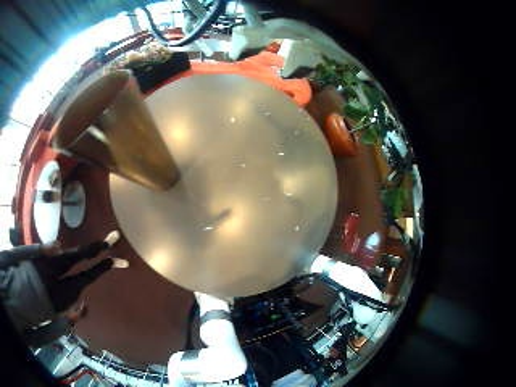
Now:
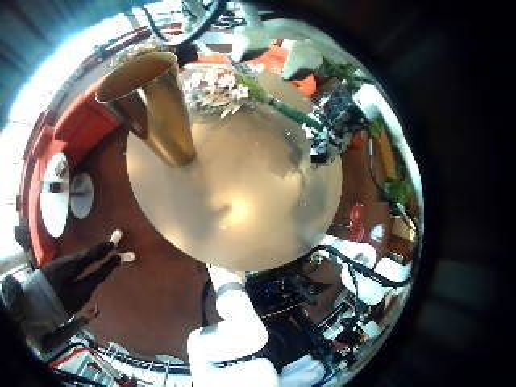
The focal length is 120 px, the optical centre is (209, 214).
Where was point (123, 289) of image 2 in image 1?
[114, 299]
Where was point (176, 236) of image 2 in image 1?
[161, 263]
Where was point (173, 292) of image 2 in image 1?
[164, 304]
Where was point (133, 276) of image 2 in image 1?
[124, 283]
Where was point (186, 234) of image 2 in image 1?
[171, 261]
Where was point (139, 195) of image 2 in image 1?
[122, 221]
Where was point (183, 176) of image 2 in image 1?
[167, 200]
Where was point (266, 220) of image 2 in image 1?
[255, 245]
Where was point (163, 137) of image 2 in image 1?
[138, 166]
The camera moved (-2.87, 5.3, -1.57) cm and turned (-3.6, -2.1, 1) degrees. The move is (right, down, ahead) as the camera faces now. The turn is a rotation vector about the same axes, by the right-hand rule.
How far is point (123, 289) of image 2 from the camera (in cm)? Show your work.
In image 1: (114, 299)
Lens distortion: too large to triangulate
Estimated depth ≈ 114.6 cm
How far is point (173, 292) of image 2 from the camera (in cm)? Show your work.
In image 1: (164, 304)
Lens distortion: too large to triangulate
Estimated depth ≈ 115.1 cm
